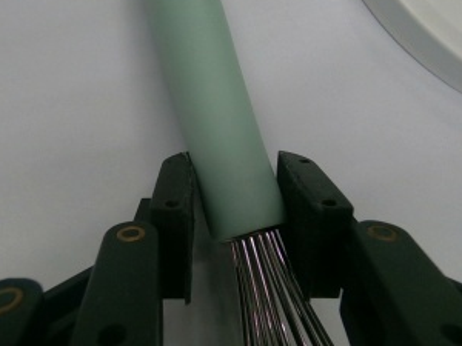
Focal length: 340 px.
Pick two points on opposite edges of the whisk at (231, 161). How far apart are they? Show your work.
Real size ≈ 1.9 cm
Opposite edges: (198, 172), (265, 151)
Size in pixels = √((265 − 198)² + (172 − 151)²) = 70 px
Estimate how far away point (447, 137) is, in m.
0.127
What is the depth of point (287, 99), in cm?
12.3
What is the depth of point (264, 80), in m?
0.124
